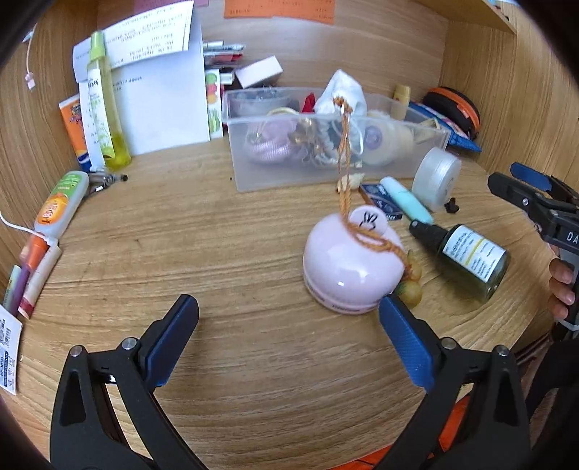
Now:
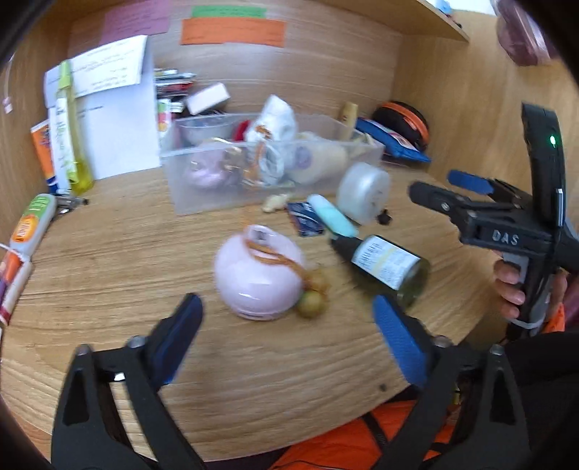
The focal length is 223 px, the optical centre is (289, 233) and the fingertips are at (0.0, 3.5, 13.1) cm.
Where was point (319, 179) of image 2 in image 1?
[391, 161]
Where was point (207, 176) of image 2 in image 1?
[272, 150]
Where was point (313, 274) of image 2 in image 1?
[411, 262]
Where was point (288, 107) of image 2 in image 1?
[355, 83]
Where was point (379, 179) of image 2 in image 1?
[453, 166]
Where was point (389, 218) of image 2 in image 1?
[457, 207]
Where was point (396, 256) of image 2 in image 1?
[485, 248]
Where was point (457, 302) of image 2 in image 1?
[516, 298]
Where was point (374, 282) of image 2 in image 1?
[461, 273]
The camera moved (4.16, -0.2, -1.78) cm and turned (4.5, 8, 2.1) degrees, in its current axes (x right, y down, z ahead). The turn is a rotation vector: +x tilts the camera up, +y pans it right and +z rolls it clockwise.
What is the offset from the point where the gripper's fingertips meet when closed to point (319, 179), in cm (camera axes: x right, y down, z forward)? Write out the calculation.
Match in image 1: (391, 161)
Lens distortion: too large to triangulate
Estimated depth ≈ 25.9 cm
Right of the camera ≈ 3.6 cm
Down from the camera ≈ -6.4 cm
Offset = (right, down, depth) - fingertips = (3.6, -6.4, 25.9) - (0.0, 3.5, 13.1) = (3.6, -9.9, 12.8) cm
Between the fingers? no
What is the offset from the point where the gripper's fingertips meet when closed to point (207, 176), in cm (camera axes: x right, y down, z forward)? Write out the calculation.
Match in image 1: (272, 150)
Lens distortion: too large to triangulate
Estimated depth ≈ 20.0 cm
Right of the camera ≈ -7.9 cm
Down from the camera ≈ -5.5 cm
Offset = (right, down, depth) - fingertips = (-7.9, -5.5, 20.0) - (0.0, 3.5, 13.1) = (-7.9, -9.0, 6.9) cm
Between the fingers? no
